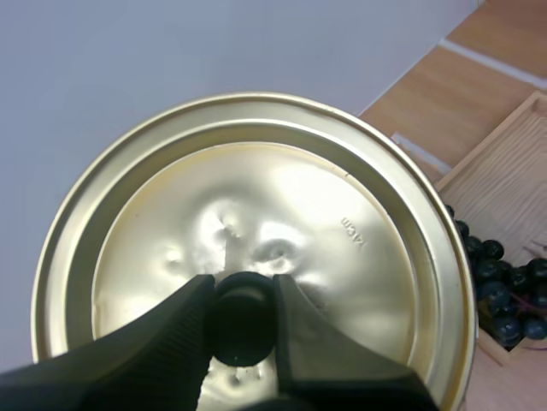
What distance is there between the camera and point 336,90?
0.402 m

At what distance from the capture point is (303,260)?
0.452ft

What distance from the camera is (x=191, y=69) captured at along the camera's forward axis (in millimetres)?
263

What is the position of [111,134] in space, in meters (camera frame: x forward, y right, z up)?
(0.253, -0.129, 0.054)

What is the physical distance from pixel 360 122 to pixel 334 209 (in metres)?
0.036

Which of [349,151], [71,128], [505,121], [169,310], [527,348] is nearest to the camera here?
[169,310]

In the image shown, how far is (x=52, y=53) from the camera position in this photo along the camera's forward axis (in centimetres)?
19.7

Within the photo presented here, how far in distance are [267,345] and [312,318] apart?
1.26 inches

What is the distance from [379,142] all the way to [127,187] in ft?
0.352

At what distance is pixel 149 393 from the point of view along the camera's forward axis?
0.217 ft

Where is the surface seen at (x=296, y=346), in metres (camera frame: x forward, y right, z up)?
(0.066, 0.003, -0.028)

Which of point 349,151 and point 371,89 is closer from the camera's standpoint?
point 349,151

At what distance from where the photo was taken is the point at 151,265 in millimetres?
143

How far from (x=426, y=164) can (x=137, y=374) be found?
41.4 centimetres

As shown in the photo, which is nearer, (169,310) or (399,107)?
(169,310)

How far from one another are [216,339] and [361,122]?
0.096 m

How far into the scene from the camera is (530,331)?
273mm

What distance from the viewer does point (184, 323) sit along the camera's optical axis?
0.086 m

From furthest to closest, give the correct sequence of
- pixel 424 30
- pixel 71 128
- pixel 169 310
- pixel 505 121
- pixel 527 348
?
pixel 424 30 > pixel 505 121 > pixel 527 348 > pixel 71 128 > pixel 169 310

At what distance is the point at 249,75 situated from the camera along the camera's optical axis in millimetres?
304

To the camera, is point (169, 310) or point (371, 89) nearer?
point (169, 310)

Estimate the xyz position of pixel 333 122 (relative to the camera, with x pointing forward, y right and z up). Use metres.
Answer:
(0.134, 0.022, 0.033)
